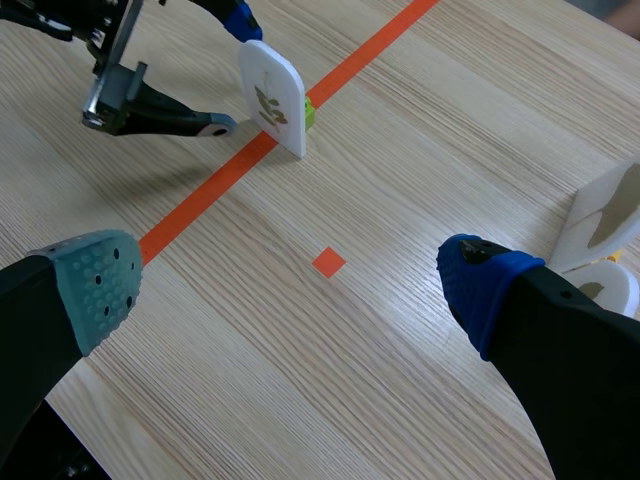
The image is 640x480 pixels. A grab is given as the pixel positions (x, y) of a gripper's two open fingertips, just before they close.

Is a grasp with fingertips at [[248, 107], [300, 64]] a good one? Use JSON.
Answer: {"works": true}

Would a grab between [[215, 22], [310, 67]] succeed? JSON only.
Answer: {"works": false, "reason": "misses"}

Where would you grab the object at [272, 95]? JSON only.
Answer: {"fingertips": [[223, 61], [323, 111]]}

